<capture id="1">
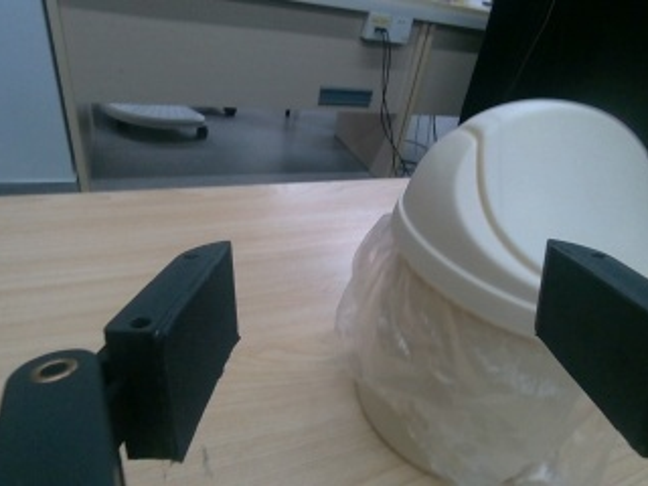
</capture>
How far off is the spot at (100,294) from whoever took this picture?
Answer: Roughly 32.6 centimetres.
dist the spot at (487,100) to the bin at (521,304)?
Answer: Just about 165.7 centimetres.
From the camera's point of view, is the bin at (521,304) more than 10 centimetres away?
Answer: yes
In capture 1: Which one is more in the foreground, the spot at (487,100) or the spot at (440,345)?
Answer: The spot at (440,345).
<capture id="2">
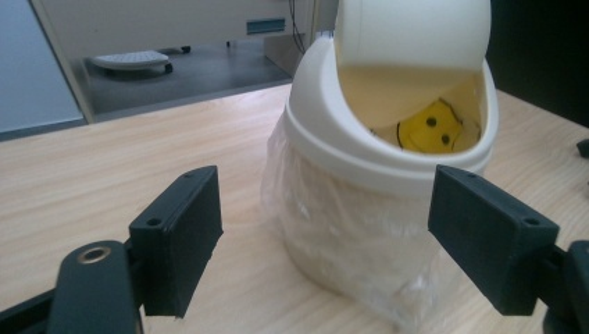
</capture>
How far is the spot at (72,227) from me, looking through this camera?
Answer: It's 27.2 centimetres away.
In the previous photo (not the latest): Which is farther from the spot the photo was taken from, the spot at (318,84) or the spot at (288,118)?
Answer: That's the spot at (288,118).
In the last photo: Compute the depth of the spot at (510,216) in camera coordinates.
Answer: The spot at (510,216) sits about 6.8 centimetres away.
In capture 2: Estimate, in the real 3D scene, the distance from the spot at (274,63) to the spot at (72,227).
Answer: I get 193.0 centimetres.
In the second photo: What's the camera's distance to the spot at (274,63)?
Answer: 204.5 centimetres from the camera.
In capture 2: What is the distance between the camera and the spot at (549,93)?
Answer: That's 85.1 centimetres.
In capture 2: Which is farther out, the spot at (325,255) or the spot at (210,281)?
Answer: The spot at (210,281) is further away.
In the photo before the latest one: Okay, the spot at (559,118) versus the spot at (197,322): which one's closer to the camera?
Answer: The spot at (197,322).
